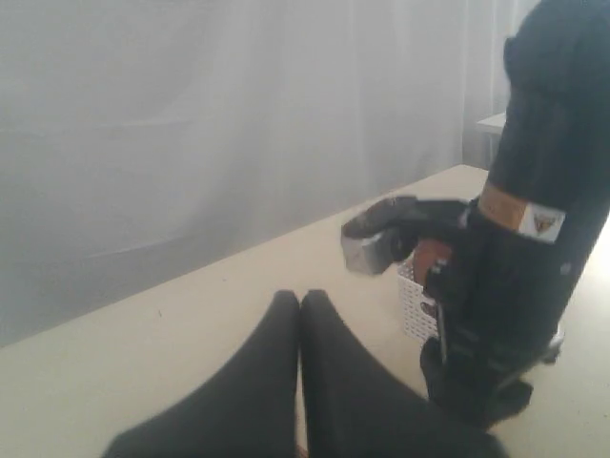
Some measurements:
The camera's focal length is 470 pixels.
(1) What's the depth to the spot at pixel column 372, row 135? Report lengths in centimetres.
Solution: 124.5 cm
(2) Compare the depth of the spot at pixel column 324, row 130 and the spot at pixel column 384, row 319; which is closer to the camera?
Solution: the spot at pixel column 384, row 319
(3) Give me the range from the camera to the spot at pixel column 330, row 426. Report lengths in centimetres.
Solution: 6.1 cm
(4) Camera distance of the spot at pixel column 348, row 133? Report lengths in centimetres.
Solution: 119.5 cm
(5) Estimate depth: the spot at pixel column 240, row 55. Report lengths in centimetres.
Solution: 97.9 cm
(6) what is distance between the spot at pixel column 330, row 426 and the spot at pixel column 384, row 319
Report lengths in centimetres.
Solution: 56.9 cm
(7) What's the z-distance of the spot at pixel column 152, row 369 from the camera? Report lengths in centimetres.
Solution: 56.2 cm
